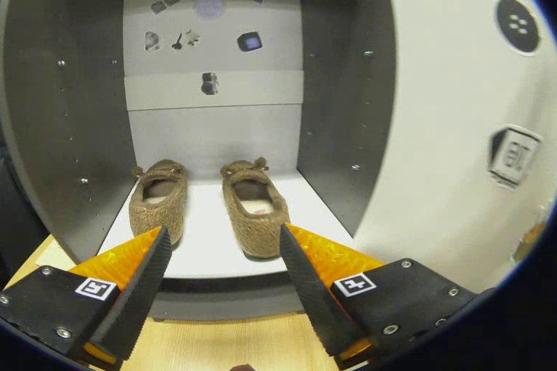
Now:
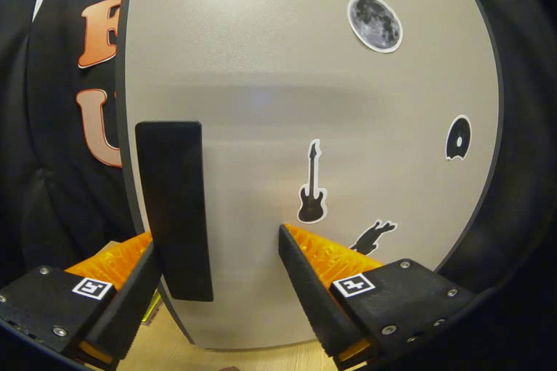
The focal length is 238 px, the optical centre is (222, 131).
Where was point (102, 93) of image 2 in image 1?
hidden
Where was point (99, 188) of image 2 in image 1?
hidden
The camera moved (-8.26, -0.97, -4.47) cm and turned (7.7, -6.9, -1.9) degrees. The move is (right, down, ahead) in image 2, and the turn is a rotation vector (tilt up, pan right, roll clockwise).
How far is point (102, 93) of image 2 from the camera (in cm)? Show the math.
Match in image 1: hidden, so can't triangulate
Estimated depth ≈ 67.0 cm
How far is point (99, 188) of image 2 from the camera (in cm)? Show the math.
Match in image 1: hidden, so can't triangulate
Estimated depth ≈ 72.0 cm
